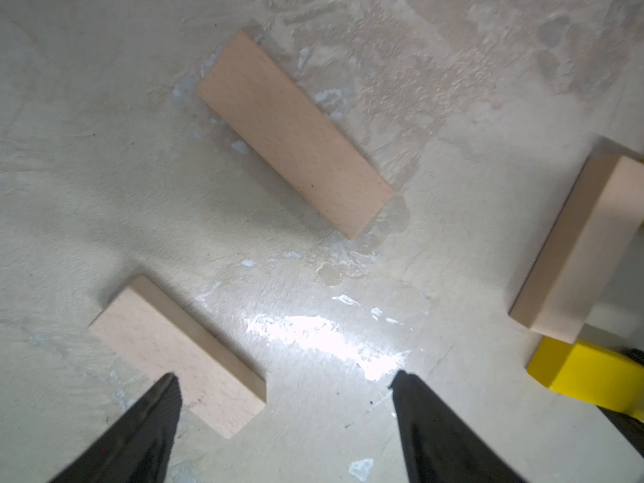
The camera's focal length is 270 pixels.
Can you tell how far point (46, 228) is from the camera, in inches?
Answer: 4.5
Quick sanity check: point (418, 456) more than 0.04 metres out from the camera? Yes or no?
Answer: yes
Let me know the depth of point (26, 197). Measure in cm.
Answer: 11.0
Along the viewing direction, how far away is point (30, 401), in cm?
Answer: 13.2
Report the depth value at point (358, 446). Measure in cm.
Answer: 17.4
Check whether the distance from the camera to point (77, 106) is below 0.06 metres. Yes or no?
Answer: no
